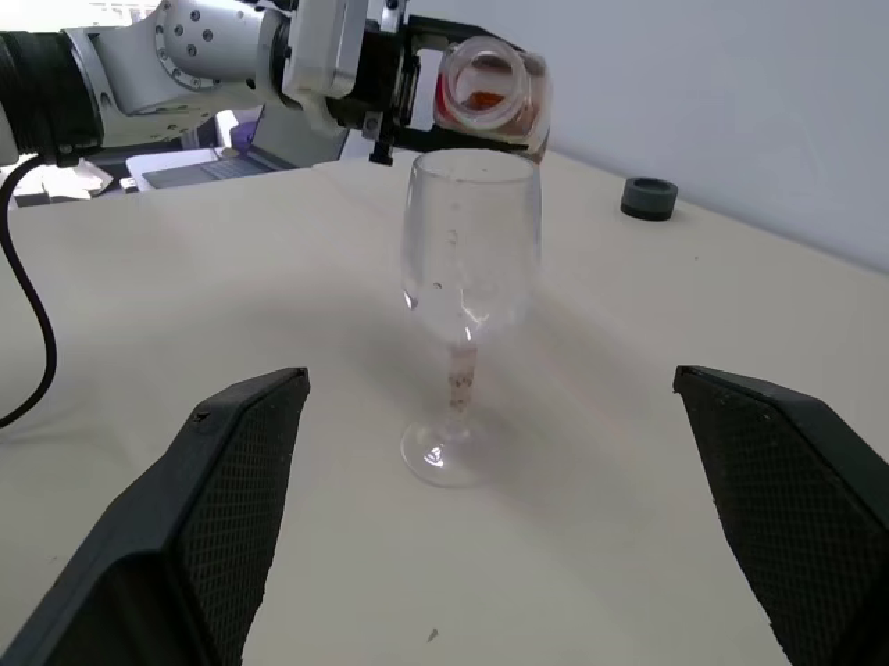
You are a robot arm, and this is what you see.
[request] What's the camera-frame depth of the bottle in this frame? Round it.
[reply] The depth is 27 cm.
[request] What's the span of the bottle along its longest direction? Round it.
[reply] Probably 6 cm.
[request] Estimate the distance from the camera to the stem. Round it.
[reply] Somewhere near 29 cm.
